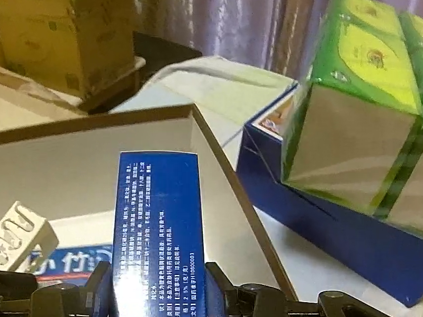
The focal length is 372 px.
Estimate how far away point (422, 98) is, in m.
0.192
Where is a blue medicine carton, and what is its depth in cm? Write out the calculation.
Pixel: (156, 251)
Edge pixels: (111, 262), (204, 261)
Span in the image = sqrt((204 - 111)^2 + (262 - 261)^2) = 93 px
Physical span: about 3.4 cm
Depth = focal length * physical span / span in the image = 372 * 3.4 / 93 = 13.6 cm
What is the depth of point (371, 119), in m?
0.199
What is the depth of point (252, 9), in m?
1.310
